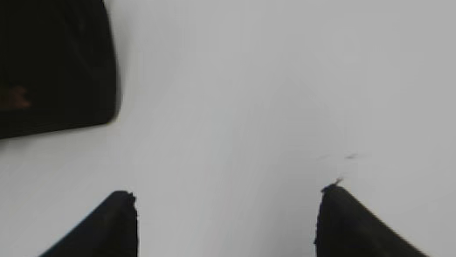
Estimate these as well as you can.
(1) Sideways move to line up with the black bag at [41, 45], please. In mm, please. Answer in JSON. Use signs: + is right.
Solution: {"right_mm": -139}
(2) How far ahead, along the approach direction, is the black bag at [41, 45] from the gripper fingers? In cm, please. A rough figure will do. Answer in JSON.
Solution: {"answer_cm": 23}
